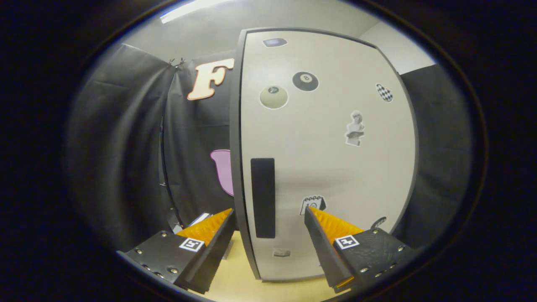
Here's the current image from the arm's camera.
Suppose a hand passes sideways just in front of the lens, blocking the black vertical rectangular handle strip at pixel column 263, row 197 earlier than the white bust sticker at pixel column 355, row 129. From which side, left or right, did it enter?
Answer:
Left.
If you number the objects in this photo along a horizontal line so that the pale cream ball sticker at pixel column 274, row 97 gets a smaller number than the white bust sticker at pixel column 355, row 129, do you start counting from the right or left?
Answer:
Left.
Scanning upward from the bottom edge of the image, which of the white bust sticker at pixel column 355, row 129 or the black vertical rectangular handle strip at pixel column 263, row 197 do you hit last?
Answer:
The white bust sticker.
